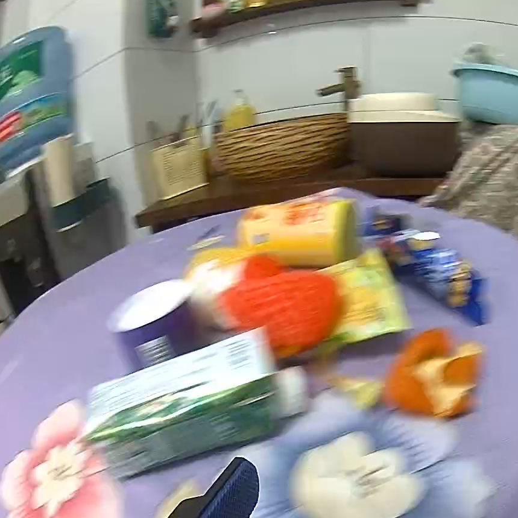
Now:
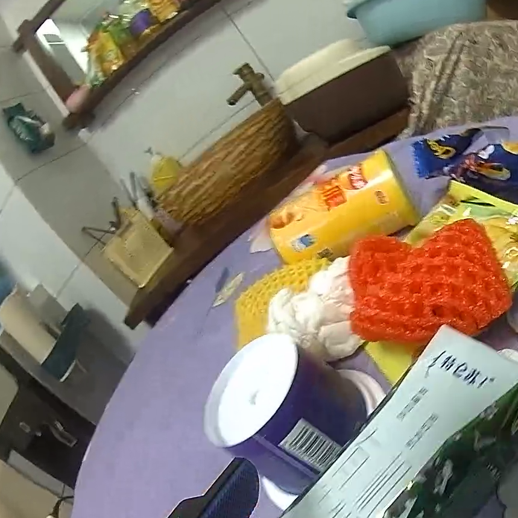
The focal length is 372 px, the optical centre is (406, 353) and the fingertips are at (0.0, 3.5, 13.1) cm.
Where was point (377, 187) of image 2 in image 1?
[325, 226]
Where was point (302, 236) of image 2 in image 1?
[260, 234]
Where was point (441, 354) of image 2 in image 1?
[241, 341]
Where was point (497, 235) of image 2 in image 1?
[363, 299]
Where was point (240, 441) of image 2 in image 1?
[117, 332]
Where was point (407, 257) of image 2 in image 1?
[272, 276]
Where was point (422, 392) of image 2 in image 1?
[212, 355]
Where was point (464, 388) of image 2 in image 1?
[231, 364]
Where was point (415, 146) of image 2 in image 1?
[368, 210]
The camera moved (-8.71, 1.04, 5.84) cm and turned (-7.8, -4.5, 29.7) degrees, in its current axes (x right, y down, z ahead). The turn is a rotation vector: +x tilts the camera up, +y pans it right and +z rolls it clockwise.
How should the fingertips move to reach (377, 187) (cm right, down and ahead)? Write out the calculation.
In image 1: (325, 226)
Lens distortion: too large to triangulate
Depth by eye ≈ 24.7 cm
Right of the camera ≈ -2.1 cm
Down from the camera ≈ -12.0 cm
From the fingertips = (right, down, depth) - fingertips = (-2.1, -12.0, 24.7) - (0.0, 3.5, 13.1) = (-2.1, -15.5, 11.6) cm
Would closing now pinch that exact spot? no
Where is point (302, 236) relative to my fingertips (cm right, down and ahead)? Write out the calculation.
In image 1: (260, 234)
Lens distortion: too large to triangulate
Depth by eye ≈ 26.5 cm
Right of the camera ≈ -7.9 cm
Down from the camera ≈ -8.9 cm
From the fingertips = (right, down, depth) - fingertips = (-7.9, -8.9, 26.5) - (0.0, 3.5, 13.1) = (-7.9, -12.4, 13.4) cm
Would closing now pinch that exact spot? no
